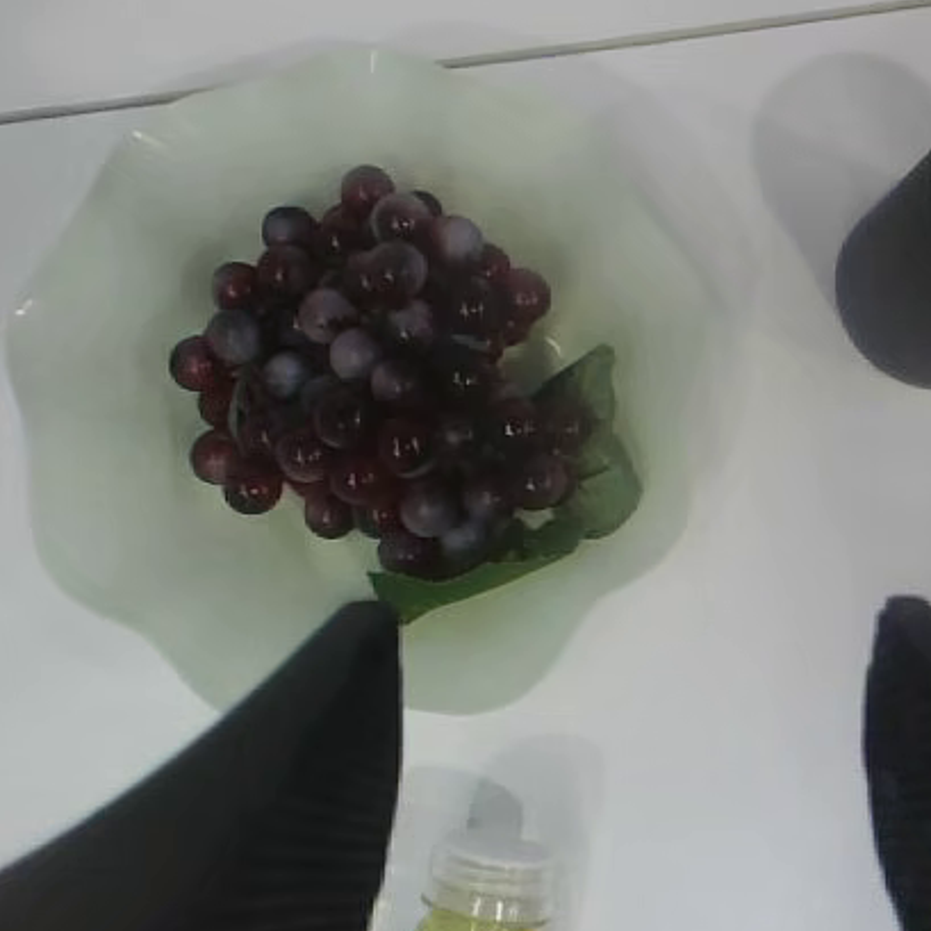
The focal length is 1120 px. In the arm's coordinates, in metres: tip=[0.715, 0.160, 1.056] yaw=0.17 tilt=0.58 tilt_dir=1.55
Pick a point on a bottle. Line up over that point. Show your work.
Bottle: pixel (490, 884)
Where the gripper would land: (529, 631)
Gap right in the image ≈ -0.009 m
Gap up in the image ≈ -0.075 m
Image right, in the arm's axes = (cos(yaw), sin(yaw)) = (cos(0.17), sin(0.17)) = (0.986, 0.169)
Image up, in the arm's axes = (-sin(yaw), cos(yaw)) = (-0.169, 0.986)
Move = gap right * image right + gap up * image up = -0.009 * (0.986, 0.169) + (-0.075) * (-0.169, 0.986) = (0.004, -0.075) m
Goal = tip + move = (0.715, 0.160) + (0.004, -0.075) = (0.719, 0.085) m
Distance to move = sqrt(0.004^2 + (-0.075)^2) = 0.075 m
Lined up to begin with (within 0.02 m)? 0.075 >= 0.02, so no
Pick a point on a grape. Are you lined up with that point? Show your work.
Grape: pixel (287, 224)
Where the gripper would land: (529, 631)
Gap right in the image ≈ -0.084 m
Gap up in the image ≈ 0.132 m
Image right, in the arm's axes = (cos(yaw), sin(yaw)) = (cos(0.17), sin(0.17)) = (0.986, 0.169)
Image up, in the arm's axes = (-sin(yaw), cos(yaw)) = (-0.169, 0.986)
Move = gap right * image right + gap up * image up = -0.084 * (0.986, 0.169) + 0.132 * (-0.169, 0.986) = (-0.105, 0.116) m
Goal = tip + move = (0.715, 0.160) + (-0.105, 0.116) = (0.610, 0.276) m
Distance to move = sqrt((-0.105)^2 + 0.116^2) = 0.156 m
Lined up (within 0.02 m)? 0.156 >= 0.02, so no
